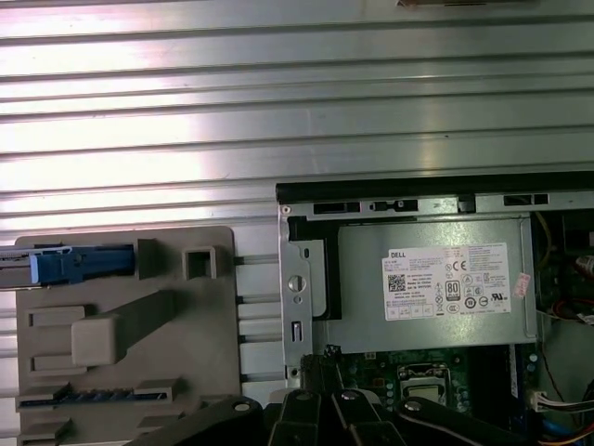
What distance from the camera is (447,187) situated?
210 millimetres

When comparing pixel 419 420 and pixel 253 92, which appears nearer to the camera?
pixel 419 420

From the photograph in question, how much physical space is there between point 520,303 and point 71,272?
28.3cm

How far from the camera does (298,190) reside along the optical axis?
0.684 feet

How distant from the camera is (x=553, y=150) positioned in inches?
15.19

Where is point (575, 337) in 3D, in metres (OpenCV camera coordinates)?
(0.283, 0.112, 0.368)

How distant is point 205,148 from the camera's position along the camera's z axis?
1.245 ft

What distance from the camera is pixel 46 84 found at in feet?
1.239

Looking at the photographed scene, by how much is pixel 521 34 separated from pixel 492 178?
0.921 feet

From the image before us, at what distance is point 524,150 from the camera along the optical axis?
0.386 meters

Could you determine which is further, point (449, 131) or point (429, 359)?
point (449, 131)

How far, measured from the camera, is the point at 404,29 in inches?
15.20

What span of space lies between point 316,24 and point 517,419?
43.7cm

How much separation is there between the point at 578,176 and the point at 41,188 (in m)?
0.460

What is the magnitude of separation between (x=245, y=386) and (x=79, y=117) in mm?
326

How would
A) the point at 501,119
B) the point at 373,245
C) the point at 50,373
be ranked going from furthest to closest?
the point at 501,119 → the point at 50,373 → the point at 373,245

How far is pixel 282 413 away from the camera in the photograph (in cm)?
10.1

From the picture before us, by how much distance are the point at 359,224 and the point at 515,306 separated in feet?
0.352

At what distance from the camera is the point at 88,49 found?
37.9 centimetres

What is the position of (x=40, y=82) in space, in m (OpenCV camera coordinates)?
(-0.267, -0.151, 0.378)

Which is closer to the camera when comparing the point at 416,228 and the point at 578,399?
the point at 416,228

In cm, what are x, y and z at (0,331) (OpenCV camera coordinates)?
(-30.2, 10.6, 36.9)

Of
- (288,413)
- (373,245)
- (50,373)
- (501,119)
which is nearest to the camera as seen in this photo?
(288,413)
